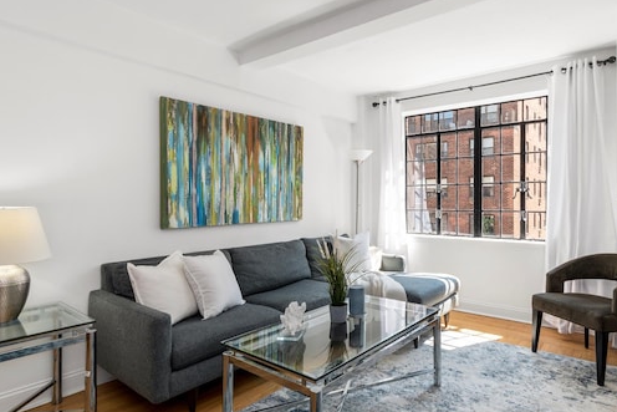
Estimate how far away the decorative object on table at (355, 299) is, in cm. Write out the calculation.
Edge pixels: (356, 285), (356, 317)
Actual size: about 20.7 cm
Size in the image = 317 - 285 = 32 px
Focal length: about 390 px
Distance from the camera = focal length * actual size / size in the image = 390 * 20.7 / 32 = 252.3 cm
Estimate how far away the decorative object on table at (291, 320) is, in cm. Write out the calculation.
Edge pixels: (293, 301), (291, 340)
Actual size: about 22.0 cm
Size in the image = sqrt((293 - 291)^2 + (340 - 301)^2) = 39 px
Distance from the camera = focal length * actual size / size in the image = 390 * 22.0 / 39 = 220.0 cm
